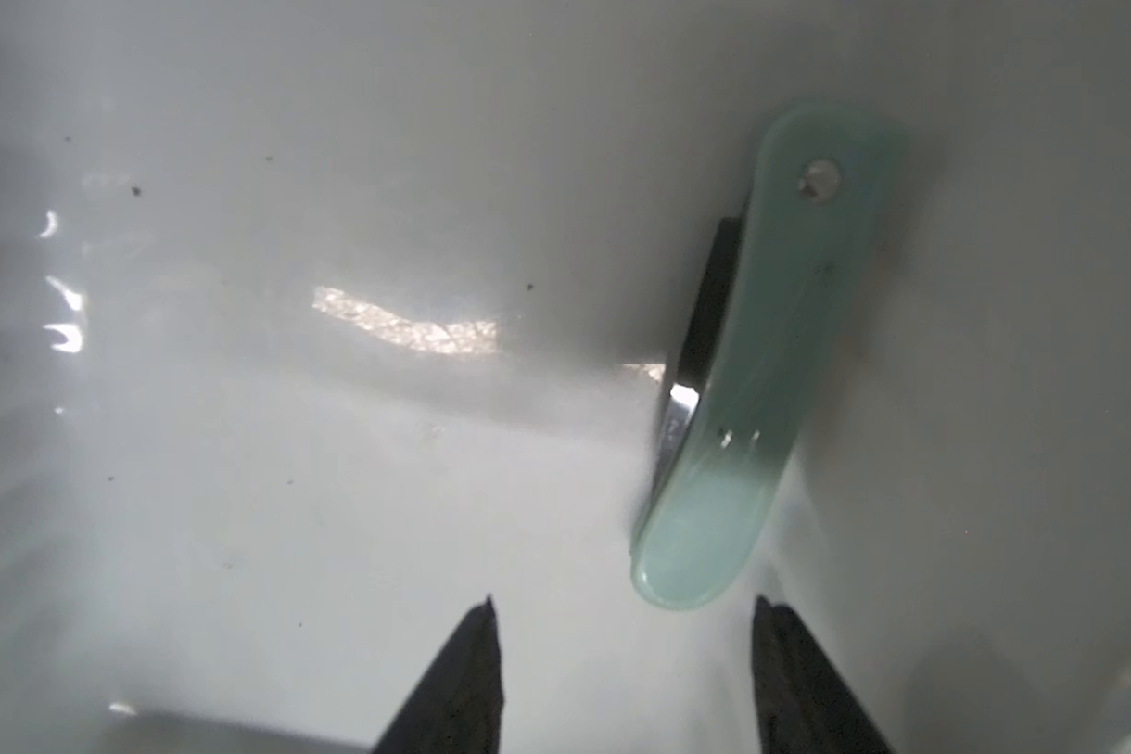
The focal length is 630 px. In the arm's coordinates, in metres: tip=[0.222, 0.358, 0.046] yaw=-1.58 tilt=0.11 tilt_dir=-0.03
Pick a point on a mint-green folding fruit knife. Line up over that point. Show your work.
Mint-green folding fruit knife: pixel (786, 256)
Spot straight below the gripper: (645, 525)
Offset right in the image ≈ 0.022 m
Offset up in the image ≈ 0.051 m
Image right, in the arm's axes = (cos(yaw), sin(yaw)) = (cos(-1.58), sin(-1.58)) = (-0.009, -1.000)
Image up, in the arm's axes = (-sin(yaw), cos(yaw)) = (1.000, -0.009)
Move = offset right × image right + offset up × image up = 0.022 × (-0.009, -1.000) + 0.051 × (1.000, -0.009) = (0.051, -0.022) m
New position = tip + move = (0.222, 0.358) + (0.051, -0.022) = (0.273, 0.336) m
Distance to move = √(0.051² + (-0.022)²) = 0.056 m
Already lined up (within 0.02 m)? 0.056 ≥ 0.02, so no
